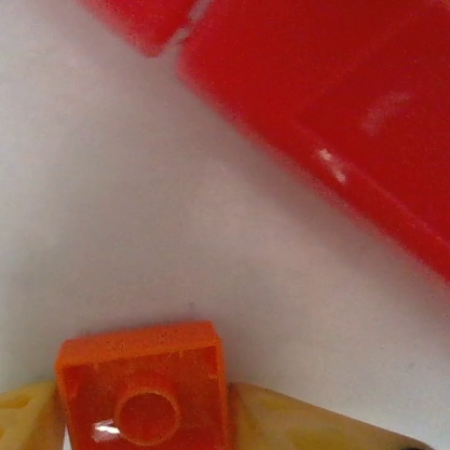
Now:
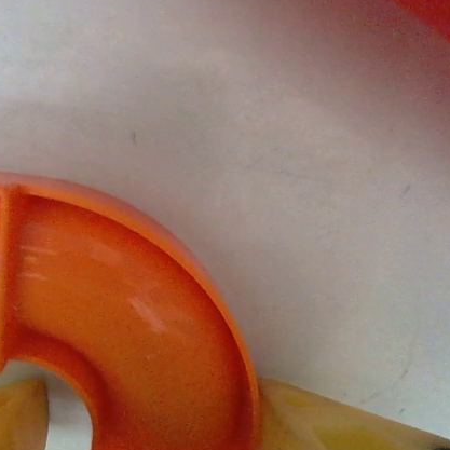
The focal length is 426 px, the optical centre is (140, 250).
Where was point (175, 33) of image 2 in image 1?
[238, 231]
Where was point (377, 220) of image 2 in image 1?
[381, 387]
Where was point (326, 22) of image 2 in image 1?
[360, 235]
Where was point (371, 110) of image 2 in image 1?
[387, 304]
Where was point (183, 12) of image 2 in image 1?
[248, 216]
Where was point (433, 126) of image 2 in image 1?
[433, 321]
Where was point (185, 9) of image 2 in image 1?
[249, 213]
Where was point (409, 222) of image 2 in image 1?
[407, 391]
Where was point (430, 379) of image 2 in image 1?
out of view
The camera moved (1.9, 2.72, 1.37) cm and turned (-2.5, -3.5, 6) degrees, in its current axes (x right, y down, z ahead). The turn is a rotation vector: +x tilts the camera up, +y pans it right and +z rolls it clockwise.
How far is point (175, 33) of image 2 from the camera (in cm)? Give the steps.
In image 1: (238, 231)
Lens distortion: small
Without the rotation = (238, 231) rotated by (2.5, 3.5, -6) degrees = (263, 200)
Disparity in y = 200 - 33 = 167 px
Pixels from centre = 200 - 250 = -50 px
Depth = (focal length * move down - pixels from centre * move ahead) / disparity = (426 * 2.72 - (-50) * 1.37) / 167 = (1158.72 - (-68.5)) / 167 = 1227.22 / 167 = 7.3 cm
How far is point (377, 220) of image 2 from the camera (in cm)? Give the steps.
In image 1: (381, 387)
Lens distortion: small
Without the rotation = (381, 387) rotated by (2.5, 3.5, -6) degrees = (426, 344)
Disparity in y = 344 - 220 = 124 px
Pixels from centre = 344 - 250 = 94 px
Depth = (focal length * move down - pixels from centre * move ahead) / disparity = (426 * 2.72 - 94 * 1.37) / 124 = (1158.72 - 128.78) / 124 = 1029.94 / 124 = 8.3 cm
